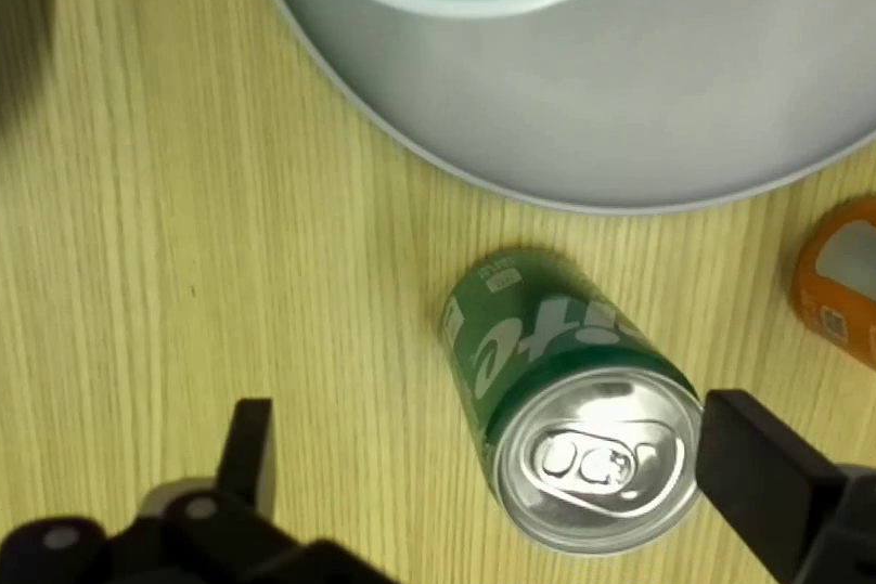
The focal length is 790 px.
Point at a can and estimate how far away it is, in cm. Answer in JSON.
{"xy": [561, 357], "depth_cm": 19.8}
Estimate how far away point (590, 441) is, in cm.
19.6
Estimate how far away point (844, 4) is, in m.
0.250
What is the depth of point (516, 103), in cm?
25.6
